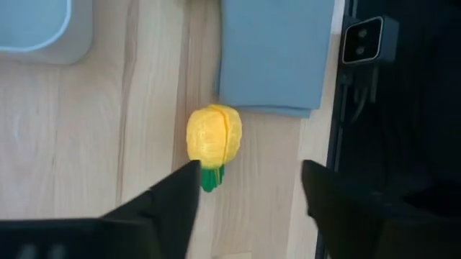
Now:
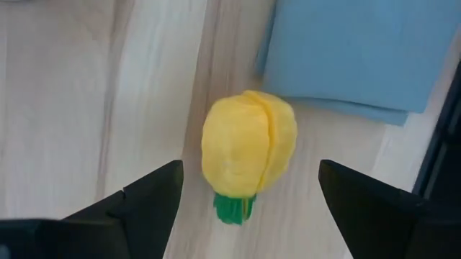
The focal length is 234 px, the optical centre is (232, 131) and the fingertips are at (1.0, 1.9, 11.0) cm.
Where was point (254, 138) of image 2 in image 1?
[217, 129]
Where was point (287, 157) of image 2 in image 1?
[237, 139]
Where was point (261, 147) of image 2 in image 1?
[221, 134]
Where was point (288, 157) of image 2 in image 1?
[238, 140]
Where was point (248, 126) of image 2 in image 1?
[213, 123]
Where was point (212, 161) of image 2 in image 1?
[194, 146]
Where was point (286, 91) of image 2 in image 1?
[234, 101]
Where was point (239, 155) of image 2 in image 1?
[209, 140]
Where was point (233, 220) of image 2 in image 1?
[212, 186]
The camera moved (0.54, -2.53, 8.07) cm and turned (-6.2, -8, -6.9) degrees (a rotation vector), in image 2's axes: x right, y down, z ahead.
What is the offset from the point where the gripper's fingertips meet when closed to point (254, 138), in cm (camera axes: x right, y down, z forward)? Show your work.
In image 1: (217, 129)
Lens distortion: small
Without the rotation = (217, 129) rotated by (6.2, 8, 6.9) degrees = (252, 104)
Disparity in y = 104 - 138 = -34 px
Pixels from centre = 104 - 131 = -27 px
Depth = (focal length · move down - pixels from centre · move ahead) / disparity = (234 · (-2.53) - (-27) · 8.07) / (-34) = (-592.02 - (-217.89)) / (-34) = -374.13 / (-34) = 11.0 cm
Right of the camera = (x - centre x) · depth / focal length = (254 - 232) · 11.0 / 234 = 1.0 cm
Down from the camera = (y - centre y) · depth / focal length = (138 - 131) · 11.0 / 234 = 0.3 cm
From the fingertips = (right, down, depth) - fingertips = (1.0, 0.3, 11.0) - (1.0, 1.9, 11.0) = (0.0, -1.6, 0.0) cm
If I closed now, would that point be between the fingertips? maybe
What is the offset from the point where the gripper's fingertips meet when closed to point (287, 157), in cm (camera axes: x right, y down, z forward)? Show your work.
In image 1: (237, 139)
Lens distortion: small
Without the rotation = (237, 139) rotated by (6.2, 8, 6.9) degrees = (271, 116)
Disparity in y = 116 - 157 = -41 px
Pixels from centre = 116 - 131 = -15 px
Depth = (focal length · move down - pixels from centre · move ahead) / disparity = (234 · (-2.53) - (-15) · 8.07) / (-41) = (-592.02 - (-121.05)) / (-41) = -470.97 / (-41) = 11.5 cm
Right of the camera = (x - centre x) · depth / focal length = (287 - 232) · 11.5 / 234 = 2.7 cm
Down from the camera = (y - centre y) · depth / focal length = (157 - 131) · 11.5 / 234 = 1.3 cm
From the fingertips = (right, down, depth) - fingertips = (2.7, 1.3, 11.5) - (1.0, 1.9, 11.0) = (1.7, -0.6, 0.5) cm
If I closed now, would that point be between the fingertips? maybe
